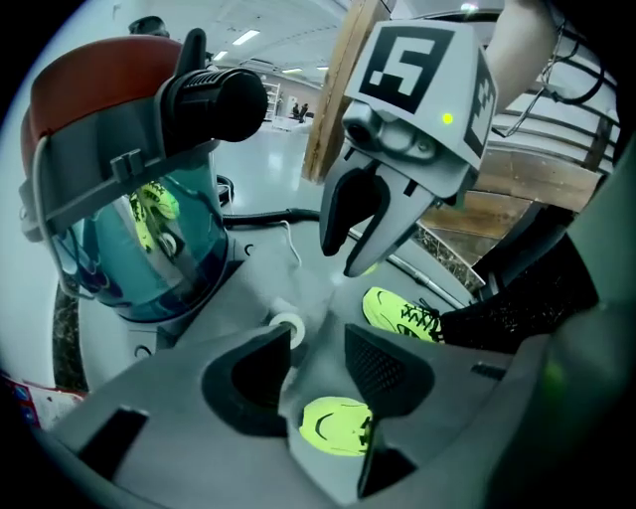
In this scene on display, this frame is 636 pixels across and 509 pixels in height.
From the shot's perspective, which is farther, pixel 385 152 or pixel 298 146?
pixel 298 146

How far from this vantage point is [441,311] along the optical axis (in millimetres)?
472

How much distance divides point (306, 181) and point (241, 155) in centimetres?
64.0

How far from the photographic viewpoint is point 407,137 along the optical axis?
7.3 centimetres

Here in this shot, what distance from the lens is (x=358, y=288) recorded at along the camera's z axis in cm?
45.2

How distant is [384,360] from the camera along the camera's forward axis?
6.1cm

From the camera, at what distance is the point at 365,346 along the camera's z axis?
74mm

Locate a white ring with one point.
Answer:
(297, 329)

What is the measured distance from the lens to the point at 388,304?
367mm

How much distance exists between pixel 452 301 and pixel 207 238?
2.752 feet

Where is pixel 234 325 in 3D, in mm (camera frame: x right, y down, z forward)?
(-149, 129, 231)

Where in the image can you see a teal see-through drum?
(128, 239)

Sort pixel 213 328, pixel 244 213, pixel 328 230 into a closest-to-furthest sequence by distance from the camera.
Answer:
pixel 328 230, pixel 213 328, pixel 244 213

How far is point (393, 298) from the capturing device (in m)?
0.38

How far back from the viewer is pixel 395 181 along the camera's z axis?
9.5cm

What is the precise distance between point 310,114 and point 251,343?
582.7 cm

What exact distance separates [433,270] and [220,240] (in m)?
0.84

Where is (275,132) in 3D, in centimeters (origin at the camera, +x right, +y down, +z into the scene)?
(-73.1, -209.3, 214.3)

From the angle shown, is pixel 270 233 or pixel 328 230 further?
pixel 270 233
